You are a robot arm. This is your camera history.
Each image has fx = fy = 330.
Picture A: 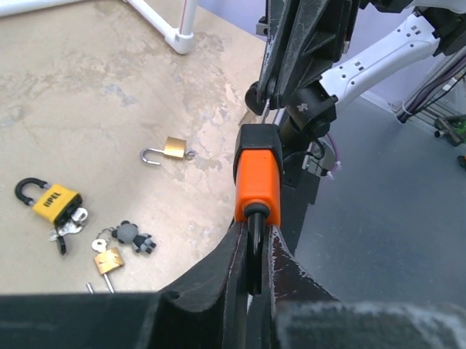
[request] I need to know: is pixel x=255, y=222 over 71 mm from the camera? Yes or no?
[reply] yes
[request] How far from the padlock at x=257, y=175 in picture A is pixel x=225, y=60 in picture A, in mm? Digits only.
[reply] 640
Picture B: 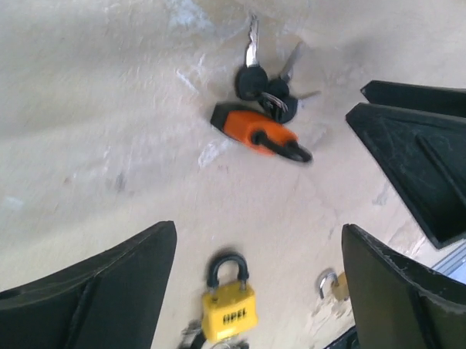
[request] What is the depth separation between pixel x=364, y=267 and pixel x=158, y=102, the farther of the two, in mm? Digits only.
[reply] 98
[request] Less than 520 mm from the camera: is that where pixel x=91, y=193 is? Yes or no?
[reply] yes
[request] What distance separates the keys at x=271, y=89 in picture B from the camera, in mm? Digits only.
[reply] 231
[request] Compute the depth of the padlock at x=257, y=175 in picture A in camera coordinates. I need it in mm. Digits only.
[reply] 138
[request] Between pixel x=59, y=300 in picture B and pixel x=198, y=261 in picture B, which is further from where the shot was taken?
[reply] pixel x=198, y=261 in picture B
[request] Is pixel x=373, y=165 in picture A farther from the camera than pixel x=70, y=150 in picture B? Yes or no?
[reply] yes
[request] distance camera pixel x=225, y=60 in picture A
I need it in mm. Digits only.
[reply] 727
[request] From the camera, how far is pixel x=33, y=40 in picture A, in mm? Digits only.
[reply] 606
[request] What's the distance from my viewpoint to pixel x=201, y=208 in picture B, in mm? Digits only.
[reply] 254
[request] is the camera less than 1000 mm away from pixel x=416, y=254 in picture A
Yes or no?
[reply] yes
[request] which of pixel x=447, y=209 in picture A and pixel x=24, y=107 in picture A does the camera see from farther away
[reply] pixel x=447, y=209 in picture A
